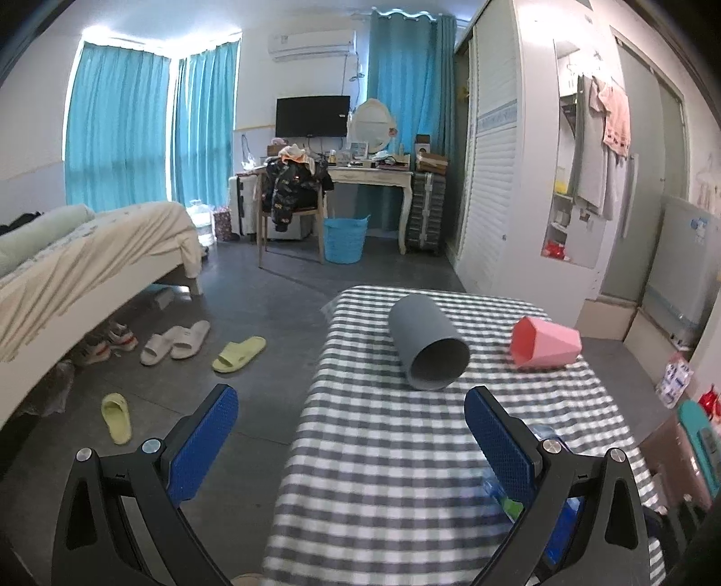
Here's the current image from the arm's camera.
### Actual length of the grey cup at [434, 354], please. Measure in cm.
11.4 cm

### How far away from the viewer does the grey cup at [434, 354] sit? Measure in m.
0.316 m

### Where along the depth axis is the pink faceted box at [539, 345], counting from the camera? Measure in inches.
11.1 in

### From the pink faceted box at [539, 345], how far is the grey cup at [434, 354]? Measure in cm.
13.9 cm

